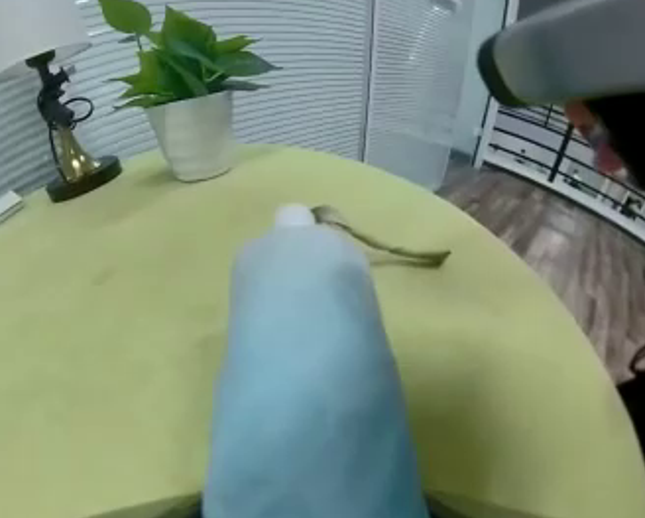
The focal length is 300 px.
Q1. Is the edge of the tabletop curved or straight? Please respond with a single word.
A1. Curved

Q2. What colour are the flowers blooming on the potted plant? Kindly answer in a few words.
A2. No flowers are visible, only green leaves.

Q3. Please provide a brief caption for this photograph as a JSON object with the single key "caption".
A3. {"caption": "A lamp and a potted plant on a table, with a pale blue object in the foreground"}

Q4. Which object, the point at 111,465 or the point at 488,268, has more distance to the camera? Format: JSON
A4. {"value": "point at 488,268"}

